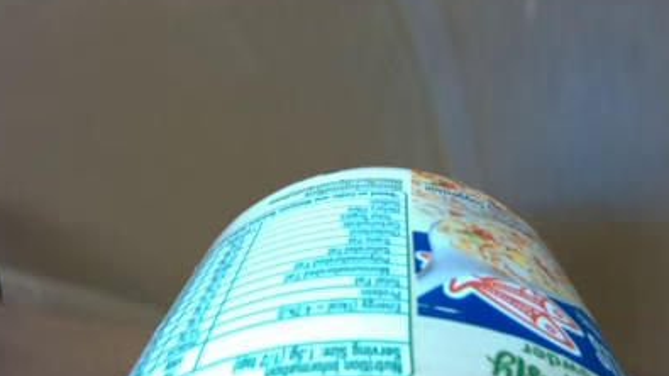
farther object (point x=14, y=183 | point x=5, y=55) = point x=14, y=183
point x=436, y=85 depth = 212 millimetres
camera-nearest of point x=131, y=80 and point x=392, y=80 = point x=392, y=80
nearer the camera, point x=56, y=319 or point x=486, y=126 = point x=486, y=126
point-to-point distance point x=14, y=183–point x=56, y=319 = 135 millimetres
